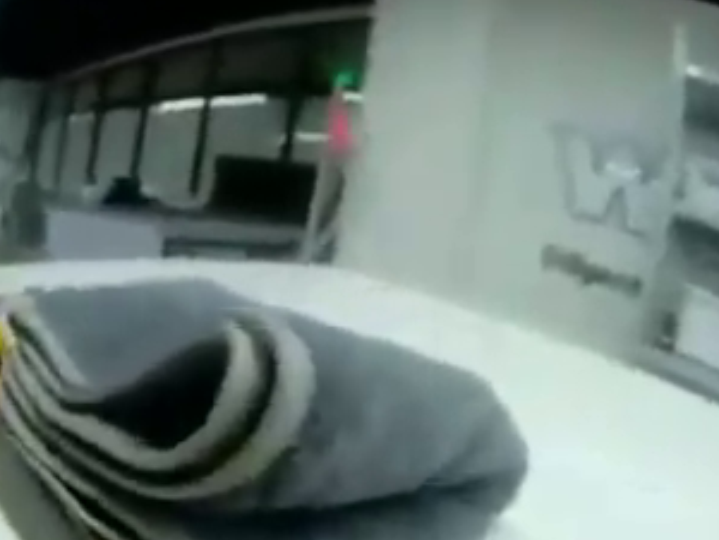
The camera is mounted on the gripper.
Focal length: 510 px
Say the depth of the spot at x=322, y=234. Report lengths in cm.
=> Estimated at 274.3 cm.
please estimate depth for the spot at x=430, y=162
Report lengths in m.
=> That's 2.538 m.
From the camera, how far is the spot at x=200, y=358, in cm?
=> The depth is 10.2 cm.
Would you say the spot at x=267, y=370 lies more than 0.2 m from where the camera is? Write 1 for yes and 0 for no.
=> 0
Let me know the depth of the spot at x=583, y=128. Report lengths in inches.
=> Estimated at 92.1 in.
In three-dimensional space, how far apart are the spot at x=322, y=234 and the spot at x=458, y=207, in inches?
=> They're about 29.3 in apart.
